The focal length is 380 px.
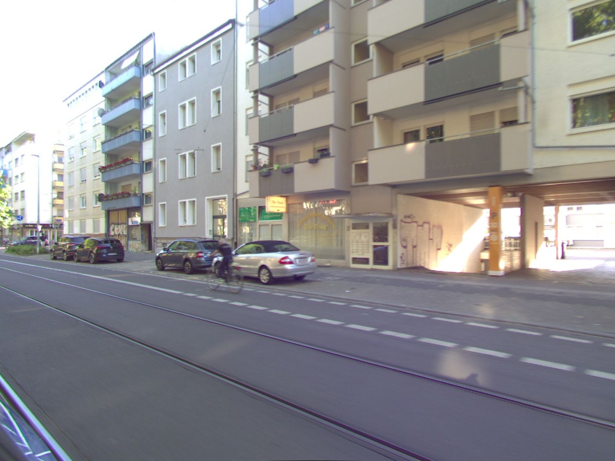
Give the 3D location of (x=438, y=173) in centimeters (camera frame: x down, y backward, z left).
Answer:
(-197, -1346, -465)

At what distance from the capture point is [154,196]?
100 feet

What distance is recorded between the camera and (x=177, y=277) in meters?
14.7

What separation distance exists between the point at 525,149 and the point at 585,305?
5294 millimetres

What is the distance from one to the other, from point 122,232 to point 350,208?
25837 millimetres

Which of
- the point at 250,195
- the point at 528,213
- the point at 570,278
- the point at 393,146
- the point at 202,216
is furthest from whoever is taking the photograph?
the point at 202,216

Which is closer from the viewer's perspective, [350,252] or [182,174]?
[350,252]

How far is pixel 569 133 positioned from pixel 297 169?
35.1 ft

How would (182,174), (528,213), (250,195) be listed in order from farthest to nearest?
(182,174), (250,195), (528,213)

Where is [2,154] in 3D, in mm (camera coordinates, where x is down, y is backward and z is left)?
(-13532, -71025, 55334)

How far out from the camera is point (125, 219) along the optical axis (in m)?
35.2

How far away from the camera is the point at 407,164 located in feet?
46.7

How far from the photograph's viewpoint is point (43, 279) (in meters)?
13.7

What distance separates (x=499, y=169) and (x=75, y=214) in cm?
4539

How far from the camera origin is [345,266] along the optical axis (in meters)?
17.9

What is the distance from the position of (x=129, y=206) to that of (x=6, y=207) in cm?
3657

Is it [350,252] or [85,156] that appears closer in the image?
[350,252]

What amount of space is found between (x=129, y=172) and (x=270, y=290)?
2665cm

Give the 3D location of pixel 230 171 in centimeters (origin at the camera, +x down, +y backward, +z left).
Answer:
(-360, -2395, 478)

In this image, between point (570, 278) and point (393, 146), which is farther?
point (393, 146)

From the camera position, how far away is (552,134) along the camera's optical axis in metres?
12.3

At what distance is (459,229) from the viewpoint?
21.3 metres

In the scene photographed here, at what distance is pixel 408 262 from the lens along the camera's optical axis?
16831mm
